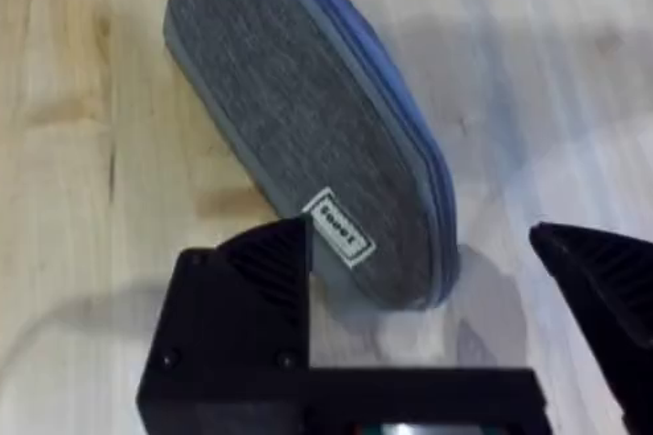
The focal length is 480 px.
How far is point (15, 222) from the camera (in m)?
0.252
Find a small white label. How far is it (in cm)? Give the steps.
Pixel: (341, 232)
Edges: (314, 197), (364, 259)
Size in pixels = √((364 - 314)² + (259 - 197)²) = 80 px
Physical size ≈ 3.9 cm
Distance from the camera = focal length × physical size / size in pixels = 480 × 3.9 / 80 = 23.4 cm
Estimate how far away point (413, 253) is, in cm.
20.4
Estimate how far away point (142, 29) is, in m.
0.293
